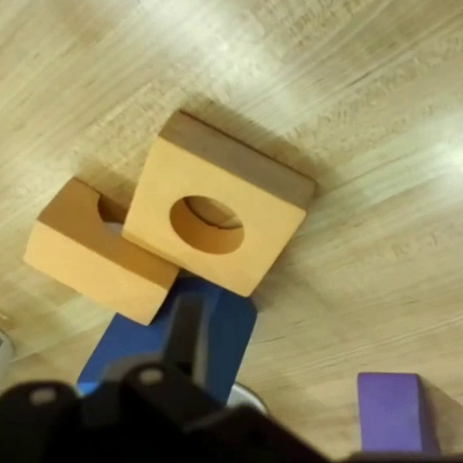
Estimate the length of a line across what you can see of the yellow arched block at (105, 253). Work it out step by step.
True size ~ 7.3 cm
Edge pixels: (40, 214), (165, 289)
Apparent size = sqrt((165 - 40)**2 + (289 - 214)**2) = 146 px
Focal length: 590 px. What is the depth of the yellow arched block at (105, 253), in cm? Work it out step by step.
Depth = focal length * true size / apparent size = 590 * 7.3 / 146 = 29.5 cm
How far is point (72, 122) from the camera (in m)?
0.294
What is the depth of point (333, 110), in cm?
25.0
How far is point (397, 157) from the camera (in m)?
0.257
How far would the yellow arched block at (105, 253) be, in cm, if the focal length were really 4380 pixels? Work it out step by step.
Depth = focal length * true size / apparent size = 4380 * 7.3 / 146 = 219.0 cm
